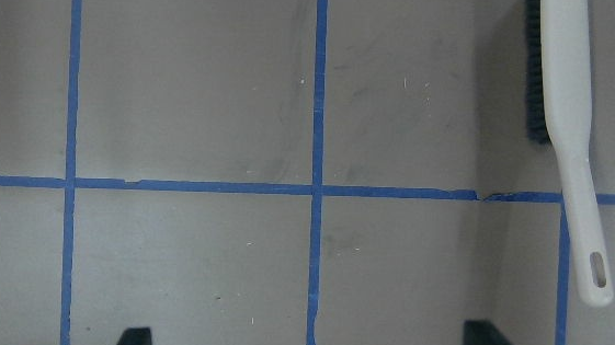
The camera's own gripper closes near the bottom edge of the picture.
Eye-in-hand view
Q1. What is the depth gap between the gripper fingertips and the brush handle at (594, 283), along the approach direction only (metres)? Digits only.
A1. 0.237

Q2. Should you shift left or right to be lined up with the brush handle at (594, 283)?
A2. right

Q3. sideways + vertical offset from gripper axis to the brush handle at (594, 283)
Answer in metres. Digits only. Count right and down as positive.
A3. 0.245, 0.070

